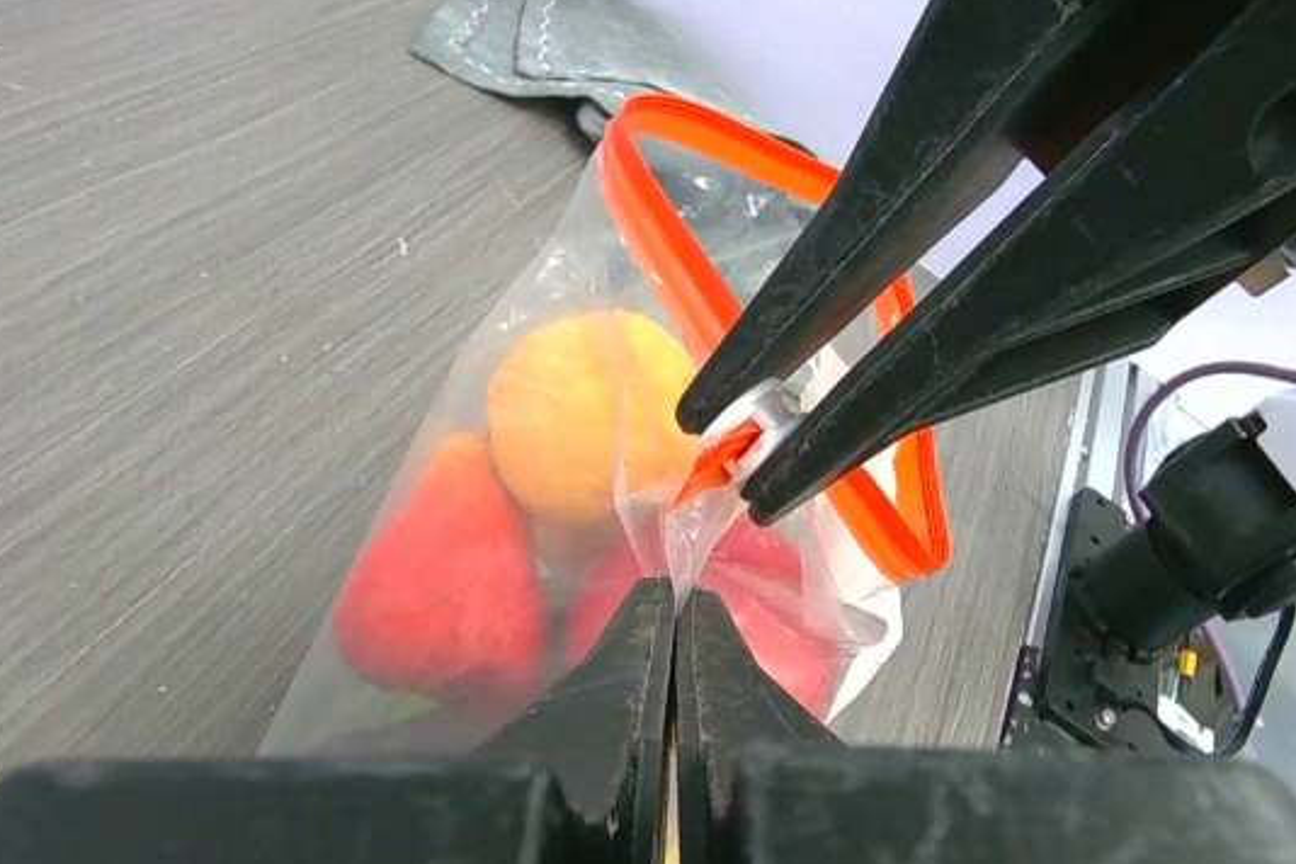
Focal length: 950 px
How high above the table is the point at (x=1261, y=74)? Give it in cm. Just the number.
31.8

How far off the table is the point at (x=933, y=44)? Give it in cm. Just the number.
30.1

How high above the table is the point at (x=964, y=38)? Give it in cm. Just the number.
30.4

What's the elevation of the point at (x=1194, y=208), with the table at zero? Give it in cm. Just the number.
30.5

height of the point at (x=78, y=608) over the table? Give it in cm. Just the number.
0.0

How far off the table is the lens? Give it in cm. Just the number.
33.6

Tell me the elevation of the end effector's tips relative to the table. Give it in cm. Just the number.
22.0

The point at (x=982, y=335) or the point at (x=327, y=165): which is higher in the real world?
point at (x=982, y=335)

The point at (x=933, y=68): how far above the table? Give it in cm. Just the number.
30.0

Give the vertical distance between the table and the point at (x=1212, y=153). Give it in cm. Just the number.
31.0

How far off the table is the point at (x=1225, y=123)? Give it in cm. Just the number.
31.3

